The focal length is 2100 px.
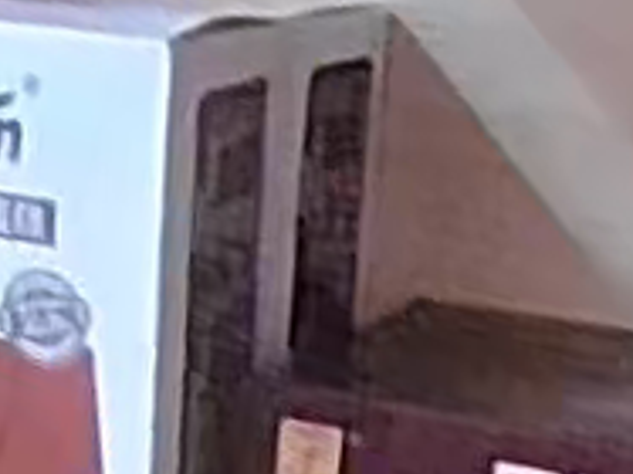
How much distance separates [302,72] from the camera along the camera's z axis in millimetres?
444

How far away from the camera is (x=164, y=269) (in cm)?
40.4

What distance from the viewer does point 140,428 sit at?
412mm

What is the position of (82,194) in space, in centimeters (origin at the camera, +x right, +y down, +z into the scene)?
(-4.5, -0.8, 40.7)

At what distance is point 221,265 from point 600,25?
0.103 metres

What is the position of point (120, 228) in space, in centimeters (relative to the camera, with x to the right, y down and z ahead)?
(-3.8, -0.2, 40.3)

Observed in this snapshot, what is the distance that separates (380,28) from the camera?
1.597 ft

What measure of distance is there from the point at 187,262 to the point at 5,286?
3.9 cm

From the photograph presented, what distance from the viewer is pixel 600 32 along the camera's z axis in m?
0.462

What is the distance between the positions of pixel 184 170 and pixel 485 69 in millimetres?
104

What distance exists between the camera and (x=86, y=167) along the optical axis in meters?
0.404

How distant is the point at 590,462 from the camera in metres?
0.390

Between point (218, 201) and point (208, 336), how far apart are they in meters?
0.027

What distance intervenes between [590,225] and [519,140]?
0.083 feet

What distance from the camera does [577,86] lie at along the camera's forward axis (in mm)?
467

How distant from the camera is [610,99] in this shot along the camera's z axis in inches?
18.28

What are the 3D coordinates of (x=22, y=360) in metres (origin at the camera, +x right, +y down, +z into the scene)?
(-0.059, 0.025, 0.421)
